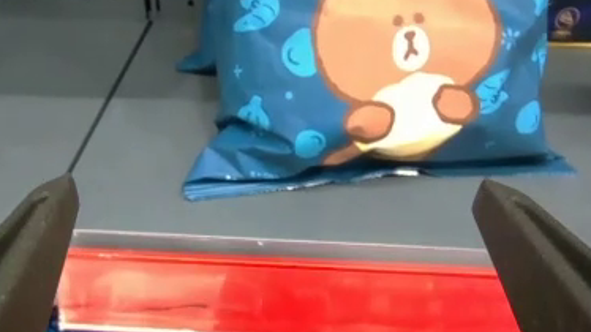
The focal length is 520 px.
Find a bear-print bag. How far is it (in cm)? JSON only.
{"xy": [413, 52], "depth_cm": 21.2}
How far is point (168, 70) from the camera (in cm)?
34.6
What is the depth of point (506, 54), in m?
0.22
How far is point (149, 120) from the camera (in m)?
0.30
